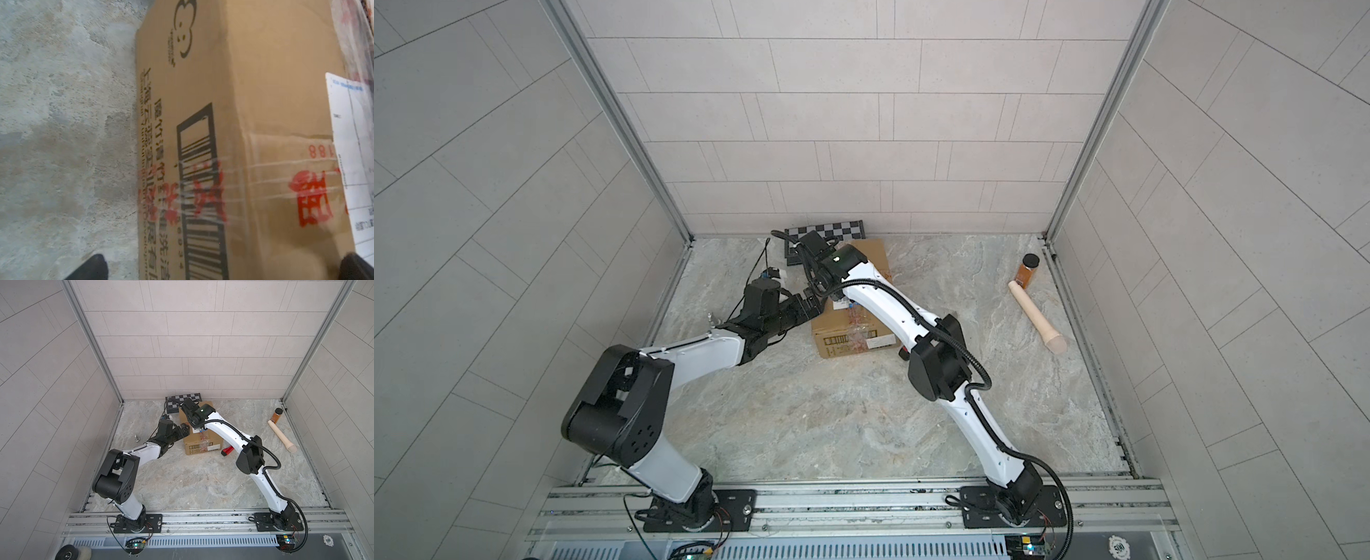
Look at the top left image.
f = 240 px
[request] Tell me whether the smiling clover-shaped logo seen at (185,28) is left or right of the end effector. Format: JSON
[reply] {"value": "left"}
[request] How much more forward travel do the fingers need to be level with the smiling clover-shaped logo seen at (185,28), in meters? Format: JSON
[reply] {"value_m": 0.059}
